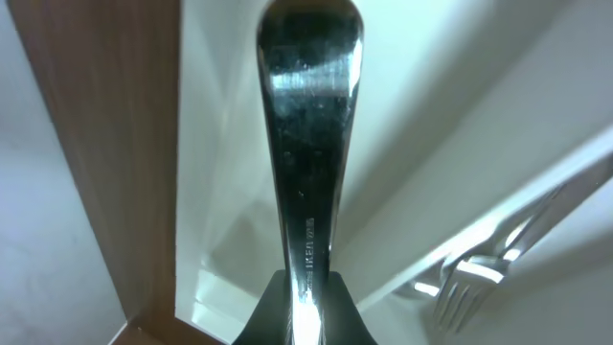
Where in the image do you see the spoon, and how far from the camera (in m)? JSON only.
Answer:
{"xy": [306, 144], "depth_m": 0.057}

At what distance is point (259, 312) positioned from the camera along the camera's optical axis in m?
0.07

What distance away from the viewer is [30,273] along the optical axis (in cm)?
33.7

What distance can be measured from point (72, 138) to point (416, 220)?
29.7 centimetres

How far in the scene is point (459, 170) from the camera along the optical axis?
124 mm

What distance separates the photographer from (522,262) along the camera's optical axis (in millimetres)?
170

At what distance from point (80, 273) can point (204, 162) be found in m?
0.42

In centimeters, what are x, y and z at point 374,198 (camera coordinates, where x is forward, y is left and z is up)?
(17.9, -4.0, -1.6)

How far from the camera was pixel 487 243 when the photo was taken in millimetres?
169

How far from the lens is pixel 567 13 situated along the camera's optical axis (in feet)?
0.30

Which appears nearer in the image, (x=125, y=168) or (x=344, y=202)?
(x=344, y=202)

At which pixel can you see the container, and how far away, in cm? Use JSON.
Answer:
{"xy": [220, 125], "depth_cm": 12.4}

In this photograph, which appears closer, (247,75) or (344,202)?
(247,75)

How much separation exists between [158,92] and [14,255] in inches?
10.18

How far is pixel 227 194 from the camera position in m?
0.19

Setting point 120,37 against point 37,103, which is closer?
point 120,37

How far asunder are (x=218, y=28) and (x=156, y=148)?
159mm

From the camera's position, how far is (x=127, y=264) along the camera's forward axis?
1.459 feet

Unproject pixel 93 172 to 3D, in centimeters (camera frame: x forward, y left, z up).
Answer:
(30.1, 20.5, -0.1)
